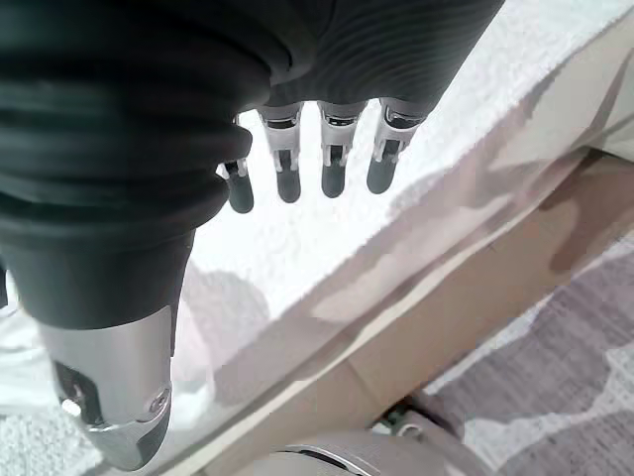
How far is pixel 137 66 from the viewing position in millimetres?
42

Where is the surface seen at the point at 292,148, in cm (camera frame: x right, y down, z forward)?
(-0.5, -4.9, 14.6)

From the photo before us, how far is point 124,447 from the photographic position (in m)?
0.077

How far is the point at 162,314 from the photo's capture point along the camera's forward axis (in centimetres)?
6.6

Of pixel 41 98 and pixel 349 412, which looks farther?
pixel 349 412

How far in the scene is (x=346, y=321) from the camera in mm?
367

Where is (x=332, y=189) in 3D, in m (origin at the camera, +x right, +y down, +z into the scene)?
(0.016, -0.036, 0.175)

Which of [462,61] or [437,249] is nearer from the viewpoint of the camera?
[462,61]

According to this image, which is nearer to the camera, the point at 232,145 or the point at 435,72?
the point at 232,145

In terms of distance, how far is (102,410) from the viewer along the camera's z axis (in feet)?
0.224

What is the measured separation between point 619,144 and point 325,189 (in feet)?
0.947

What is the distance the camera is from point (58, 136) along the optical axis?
0.041 metres

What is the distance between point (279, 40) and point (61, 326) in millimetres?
64

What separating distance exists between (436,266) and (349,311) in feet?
0.356

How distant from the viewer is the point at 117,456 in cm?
8.0

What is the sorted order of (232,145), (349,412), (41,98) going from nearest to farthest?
(41,98) → (232,145) → (349,412)

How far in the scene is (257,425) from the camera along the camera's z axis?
14.74 inches

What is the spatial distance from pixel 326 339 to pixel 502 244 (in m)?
0.208

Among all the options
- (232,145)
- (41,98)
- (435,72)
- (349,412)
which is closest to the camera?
(41,98)

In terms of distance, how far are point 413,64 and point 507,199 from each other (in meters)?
0.292

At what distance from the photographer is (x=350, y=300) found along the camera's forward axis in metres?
0.372

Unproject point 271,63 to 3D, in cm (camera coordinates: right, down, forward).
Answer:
(-0.6, -3.7, 6.1)

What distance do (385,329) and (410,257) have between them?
8.7cm
